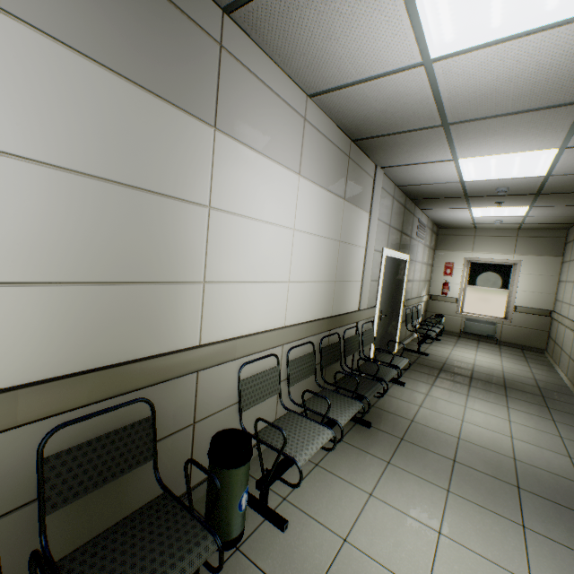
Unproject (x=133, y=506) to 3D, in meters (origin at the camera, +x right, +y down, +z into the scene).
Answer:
(-0.92, 1.32, 1.72)

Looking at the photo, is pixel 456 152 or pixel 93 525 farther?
pixel 456 152

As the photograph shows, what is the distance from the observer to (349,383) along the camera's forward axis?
131 inches

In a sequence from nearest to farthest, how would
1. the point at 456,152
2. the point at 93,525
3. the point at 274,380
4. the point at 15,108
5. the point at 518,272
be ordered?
1. the point at 15,108
2. the point at 93,525
3. the point at 274,380
4. the point at 456,152
5. the point at 518,272

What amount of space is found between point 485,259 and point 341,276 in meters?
6.99

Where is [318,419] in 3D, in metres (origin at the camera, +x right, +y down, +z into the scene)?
(0.37, 1.55, 3.37)

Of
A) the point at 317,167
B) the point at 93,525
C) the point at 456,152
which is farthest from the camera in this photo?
the point at 456,152

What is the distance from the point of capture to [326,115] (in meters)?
2.90

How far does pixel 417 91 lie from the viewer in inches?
92.7

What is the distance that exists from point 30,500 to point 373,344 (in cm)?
439

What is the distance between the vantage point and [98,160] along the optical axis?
1346 mm

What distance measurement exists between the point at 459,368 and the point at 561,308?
3305 millimetres

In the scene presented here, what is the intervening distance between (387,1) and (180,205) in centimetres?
163

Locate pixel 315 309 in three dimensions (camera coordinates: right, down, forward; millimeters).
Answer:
(320, 259, 3246)

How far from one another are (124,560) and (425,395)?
165 inches

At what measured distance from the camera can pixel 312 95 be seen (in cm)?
258

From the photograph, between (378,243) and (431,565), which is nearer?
(431,565)

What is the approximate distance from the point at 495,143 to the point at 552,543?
3.57 metres

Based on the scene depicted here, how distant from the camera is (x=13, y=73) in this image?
3.56ft

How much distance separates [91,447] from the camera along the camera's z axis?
1413 mm

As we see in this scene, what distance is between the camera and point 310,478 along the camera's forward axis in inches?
95.7

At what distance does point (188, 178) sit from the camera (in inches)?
68.6

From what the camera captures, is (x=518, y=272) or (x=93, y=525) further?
(x=518, y=272)
